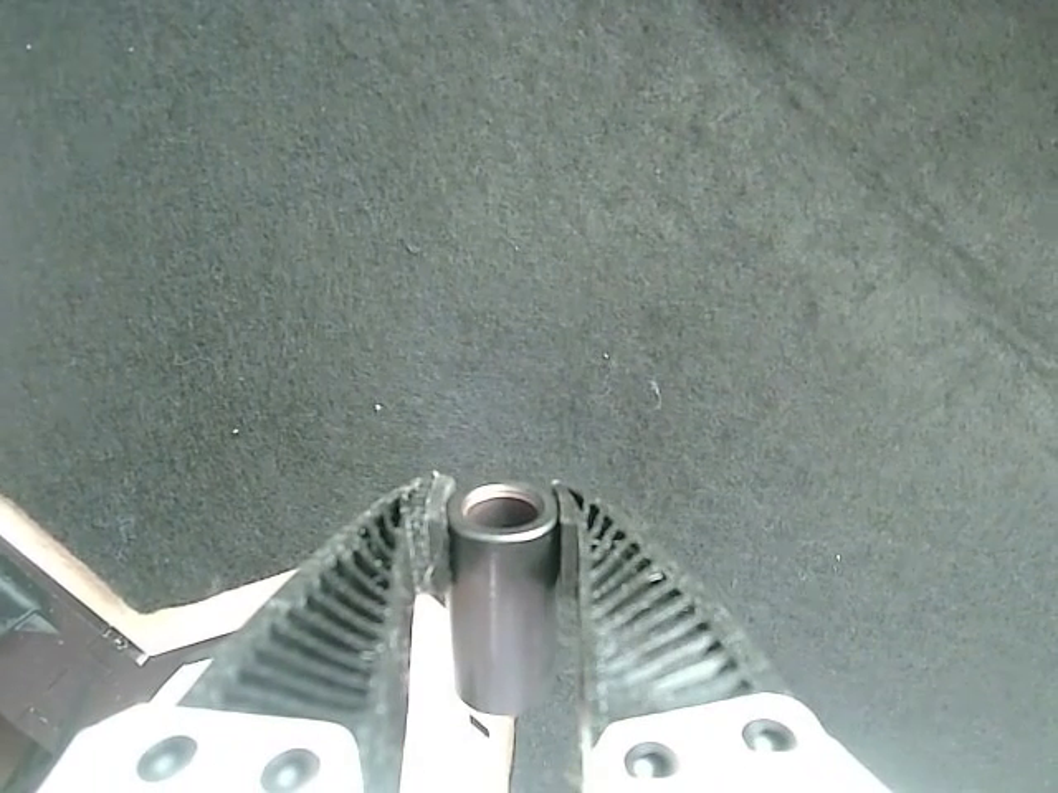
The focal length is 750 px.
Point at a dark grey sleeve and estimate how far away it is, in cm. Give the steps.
Location: (501, 595)
Edges: (504, 484), (504, 714)
Apparent span = 714 - 484 = 230 px
Physical span ~ 4.1 cm
Depth = focal length * physical span / apparent span = 750 * 4.1 / 230 = 13.4 cm
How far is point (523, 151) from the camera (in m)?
0.244
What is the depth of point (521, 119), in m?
0.244
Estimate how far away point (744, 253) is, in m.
0.259
